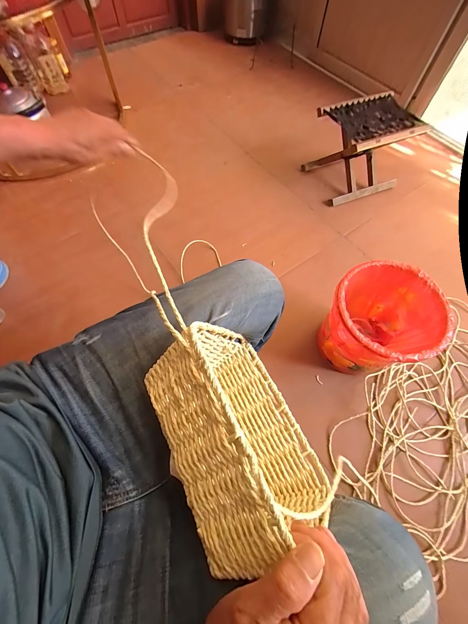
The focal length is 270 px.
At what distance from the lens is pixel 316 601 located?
0.612 feet

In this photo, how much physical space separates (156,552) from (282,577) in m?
0.15

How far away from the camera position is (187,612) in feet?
0.82

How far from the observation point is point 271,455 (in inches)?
15.18

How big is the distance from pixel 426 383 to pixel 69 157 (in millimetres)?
985

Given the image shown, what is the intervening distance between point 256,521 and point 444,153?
1605 mm

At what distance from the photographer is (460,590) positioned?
586 mm

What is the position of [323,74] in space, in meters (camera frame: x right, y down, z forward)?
(0.470, -1.253, 1.399)

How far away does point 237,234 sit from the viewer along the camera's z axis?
39.81 inches

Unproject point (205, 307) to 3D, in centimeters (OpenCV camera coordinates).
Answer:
(-3.9, -0.7, 36.0)

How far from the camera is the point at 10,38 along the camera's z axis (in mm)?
1081

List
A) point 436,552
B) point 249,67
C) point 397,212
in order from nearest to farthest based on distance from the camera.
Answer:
point 436,552 < point 397,212 < point 249,67

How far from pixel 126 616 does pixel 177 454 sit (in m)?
0.14

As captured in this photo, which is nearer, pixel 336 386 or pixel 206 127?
pixel 336 386

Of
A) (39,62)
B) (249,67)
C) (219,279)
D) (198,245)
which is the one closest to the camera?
(219,279)

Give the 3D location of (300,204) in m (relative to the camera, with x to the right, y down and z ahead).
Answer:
(0.269, -0.435, 1.080)

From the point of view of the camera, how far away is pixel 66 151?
400 millimetres

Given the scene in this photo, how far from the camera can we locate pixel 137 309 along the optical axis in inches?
14.94

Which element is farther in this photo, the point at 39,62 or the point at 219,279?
the point at 39,62

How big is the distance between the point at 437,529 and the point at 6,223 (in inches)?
62.96

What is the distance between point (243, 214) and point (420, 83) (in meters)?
1.08

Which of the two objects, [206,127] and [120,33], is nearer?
[206,127]

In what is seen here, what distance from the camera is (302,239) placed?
39.59 inches
